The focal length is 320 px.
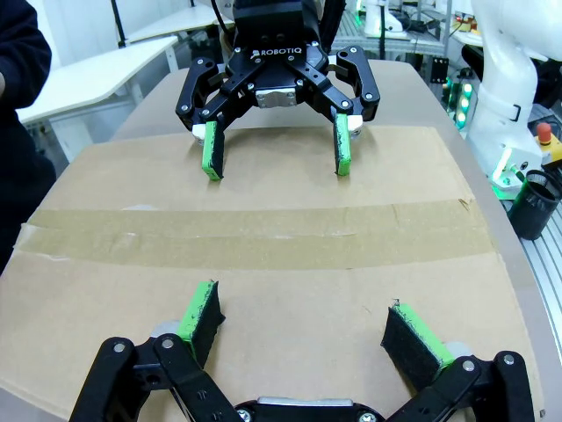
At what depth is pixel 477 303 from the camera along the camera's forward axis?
14.0 cm

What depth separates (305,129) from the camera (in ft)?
0.879

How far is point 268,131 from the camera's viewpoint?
0.887 ft

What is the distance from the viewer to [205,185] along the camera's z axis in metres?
0.226

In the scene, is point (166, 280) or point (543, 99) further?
point (543, 99)

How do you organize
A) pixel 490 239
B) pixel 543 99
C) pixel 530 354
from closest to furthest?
pixel 530 354 → pixel 490 239 → pixel 543 99

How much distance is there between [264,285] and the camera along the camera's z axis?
0.162m

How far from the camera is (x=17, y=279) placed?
173 millimetres

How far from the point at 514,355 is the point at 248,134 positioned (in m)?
0.248

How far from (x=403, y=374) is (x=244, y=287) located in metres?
0.090

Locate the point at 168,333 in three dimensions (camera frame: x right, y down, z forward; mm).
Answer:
(-39, 41, 101)

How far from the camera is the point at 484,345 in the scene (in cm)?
12.3

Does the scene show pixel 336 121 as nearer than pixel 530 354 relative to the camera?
No

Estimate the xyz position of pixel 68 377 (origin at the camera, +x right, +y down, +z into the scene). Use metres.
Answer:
(-0.113, 0.085, 0.126)

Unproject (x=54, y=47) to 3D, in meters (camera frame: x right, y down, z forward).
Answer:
(-1.183, -0.877, 1.193)

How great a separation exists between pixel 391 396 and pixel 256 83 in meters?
0.217

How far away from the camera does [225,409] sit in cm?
7.1

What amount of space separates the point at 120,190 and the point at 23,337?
0.447 ft

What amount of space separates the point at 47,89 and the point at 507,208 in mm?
1492

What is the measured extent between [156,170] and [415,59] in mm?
1607

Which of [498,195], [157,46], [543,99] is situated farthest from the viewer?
[543,99]

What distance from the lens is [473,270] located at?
15.5 centimetres

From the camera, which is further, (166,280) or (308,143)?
(308,143)
